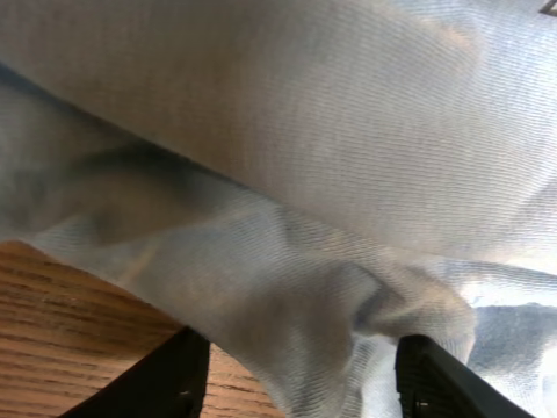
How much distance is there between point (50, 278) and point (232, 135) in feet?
0.180

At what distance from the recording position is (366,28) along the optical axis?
0.225 ft

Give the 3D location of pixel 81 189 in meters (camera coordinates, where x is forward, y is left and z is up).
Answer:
(0.075, 0.038, 0.004)

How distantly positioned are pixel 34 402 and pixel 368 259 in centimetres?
8.9

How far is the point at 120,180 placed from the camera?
0.075m

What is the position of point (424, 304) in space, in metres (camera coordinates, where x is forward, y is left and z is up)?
(0.090, -0.036, -0.024)

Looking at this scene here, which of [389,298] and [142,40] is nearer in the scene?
[142,40]

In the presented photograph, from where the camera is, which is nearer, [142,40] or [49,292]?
[142,40]

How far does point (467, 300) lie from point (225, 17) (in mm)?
88

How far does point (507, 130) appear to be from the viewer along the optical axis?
0.264ft

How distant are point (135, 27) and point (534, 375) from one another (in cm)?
13.6

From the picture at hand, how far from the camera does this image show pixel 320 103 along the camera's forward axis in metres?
0.070

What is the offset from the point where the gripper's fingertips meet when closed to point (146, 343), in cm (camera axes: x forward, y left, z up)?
(0.2, 3.9, 0.0)

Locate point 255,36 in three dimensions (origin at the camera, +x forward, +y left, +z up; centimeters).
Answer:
(6.6, 0.4, 3.0)

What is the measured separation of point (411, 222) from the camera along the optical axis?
0.264 feet

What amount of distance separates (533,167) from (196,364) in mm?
89

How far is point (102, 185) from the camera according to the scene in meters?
0.075

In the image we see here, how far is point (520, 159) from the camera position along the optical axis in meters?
0.082

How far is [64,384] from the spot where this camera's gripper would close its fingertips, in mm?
60

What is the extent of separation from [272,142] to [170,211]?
0.083ft

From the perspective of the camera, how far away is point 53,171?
0.074 meters

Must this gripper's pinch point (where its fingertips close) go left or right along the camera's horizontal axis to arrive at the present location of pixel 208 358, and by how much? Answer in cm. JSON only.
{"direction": "left", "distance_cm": 2.4}

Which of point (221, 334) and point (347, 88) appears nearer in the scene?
point (347, 88)

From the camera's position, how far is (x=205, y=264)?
0.083 m
